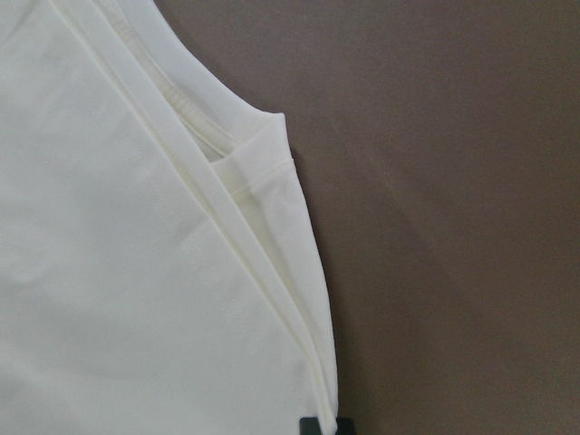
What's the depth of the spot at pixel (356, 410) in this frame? 0.197m from the camera.
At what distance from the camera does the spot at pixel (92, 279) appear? I'd estimate 0.222m.
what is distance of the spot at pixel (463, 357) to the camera Close to 0.191m.
